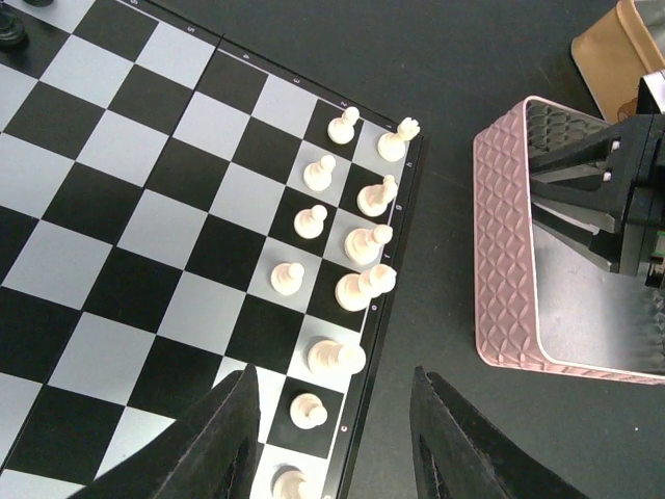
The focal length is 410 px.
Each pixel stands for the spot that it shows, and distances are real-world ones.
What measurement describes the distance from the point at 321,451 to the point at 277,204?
0.125 metres

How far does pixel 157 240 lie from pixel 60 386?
2.84 inches

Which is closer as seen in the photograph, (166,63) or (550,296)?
(166,63)

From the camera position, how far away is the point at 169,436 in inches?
2.42

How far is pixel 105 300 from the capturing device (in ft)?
0.586

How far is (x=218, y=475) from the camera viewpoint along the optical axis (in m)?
0.068

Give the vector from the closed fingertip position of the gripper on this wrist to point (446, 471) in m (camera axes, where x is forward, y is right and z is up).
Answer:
(-0.029, 0.018, -0.003)

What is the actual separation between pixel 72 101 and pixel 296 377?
173mm

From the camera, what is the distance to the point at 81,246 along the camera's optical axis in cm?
18.1

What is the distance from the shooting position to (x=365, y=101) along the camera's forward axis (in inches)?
10.92

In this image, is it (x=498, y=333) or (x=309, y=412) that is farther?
(x=498, y=333)

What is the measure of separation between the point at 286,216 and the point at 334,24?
159mm

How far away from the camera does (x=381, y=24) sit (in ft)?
0.990

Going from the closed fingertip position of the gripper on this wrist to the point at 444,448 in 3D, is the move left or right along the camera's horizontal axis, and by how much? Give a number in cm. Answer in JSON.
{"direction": "right", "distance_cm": 1.8}

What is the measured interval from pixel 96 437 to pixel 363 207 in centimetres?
16.6

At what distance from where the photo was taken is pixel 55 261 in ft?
0.578

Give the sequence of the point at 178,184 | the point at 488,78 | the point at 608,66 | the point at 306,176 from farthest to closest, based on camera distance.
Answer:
the point at 608,66, the point at 488,78, the point at 306,176, the point at 178,184

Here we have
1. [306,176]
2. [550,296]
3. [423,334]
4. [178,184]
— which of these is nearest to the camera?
[178,184]

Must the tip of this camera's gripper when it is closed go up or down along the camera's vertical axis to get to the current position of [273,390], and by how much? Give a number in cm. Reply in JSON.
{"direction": "down", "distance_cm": 3.3}

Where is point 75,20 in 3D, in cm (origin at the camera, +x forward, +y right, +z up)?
(20.7, -13.3, 11.9)

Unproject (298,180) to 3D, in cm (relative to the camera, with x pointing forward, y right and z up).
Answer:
(22.6, -2.0, 4.0)

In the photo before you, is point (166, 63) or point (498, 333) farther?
point (498, 333)

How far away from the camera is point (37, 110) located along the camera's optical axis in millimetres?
190

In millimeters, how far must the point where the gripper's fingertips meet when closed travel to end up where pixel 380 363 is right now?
142

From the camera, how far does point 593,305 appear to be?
300 millimetres

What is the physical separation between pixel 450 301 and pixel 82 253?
0.671 feet

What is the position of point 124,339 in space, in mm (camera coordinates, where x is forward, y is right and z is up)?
(177, -92, -38)
